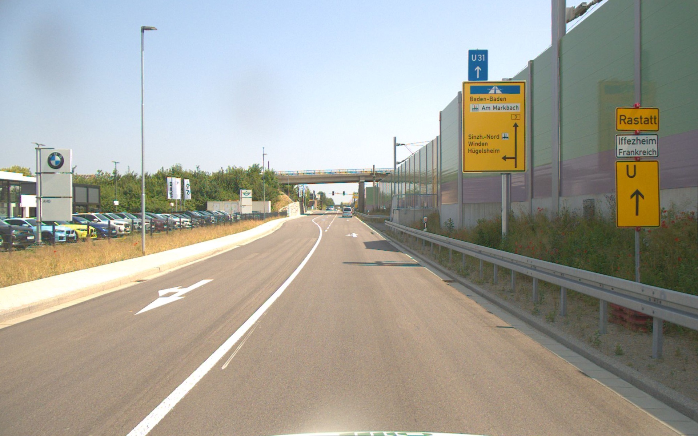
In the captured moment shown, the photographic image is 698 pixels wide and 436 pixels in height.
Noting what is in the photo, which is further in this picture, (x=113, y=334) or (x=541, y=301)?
(x=541, y=301)

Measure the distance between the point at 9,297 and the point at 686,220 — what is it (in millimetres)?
12014

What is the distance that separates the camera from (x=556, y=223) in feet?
48.4

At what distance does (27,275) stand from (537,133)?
1567 centimetres

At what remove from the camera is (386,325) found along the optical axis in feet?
27.6

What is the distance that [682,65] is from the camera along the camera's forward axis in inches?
447

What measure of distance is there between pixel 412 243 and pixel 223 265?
11896 millimetres

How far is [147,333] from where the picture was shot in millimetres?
8009

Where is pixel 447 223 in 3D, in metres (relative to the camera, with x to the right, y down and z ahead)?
(4.50, 0.41, 28.46)

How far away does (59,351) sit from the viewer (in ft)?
23.3

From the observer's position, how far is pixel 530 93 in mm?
20271

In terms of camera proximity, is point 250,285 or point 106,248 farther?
point 106,248

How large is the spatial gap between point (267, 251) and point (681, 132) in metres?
16.6

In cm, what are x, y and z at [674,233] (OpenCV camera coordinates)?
(532, 29, 977)

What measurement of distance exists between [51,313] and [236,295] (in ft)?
10.7

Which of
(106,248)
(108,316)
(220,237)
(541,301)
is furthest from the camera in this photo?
(220,237)

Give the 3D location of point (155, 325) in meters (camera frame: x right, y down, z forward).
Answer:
(-2.88, 1.53, 8.51)

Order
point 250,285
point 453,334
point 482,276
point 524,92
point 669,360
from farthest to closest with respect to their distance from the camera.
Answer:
point 524,92
point 482,276
point 250,285
point 453,334
point 669,360

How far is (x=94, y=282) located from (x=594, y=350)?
10987 mm

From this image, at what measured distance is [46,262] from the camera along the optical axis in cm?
1485

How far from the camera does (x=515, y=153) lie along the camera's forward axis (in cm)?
1748

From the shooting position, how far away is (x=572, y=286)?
8472 mm
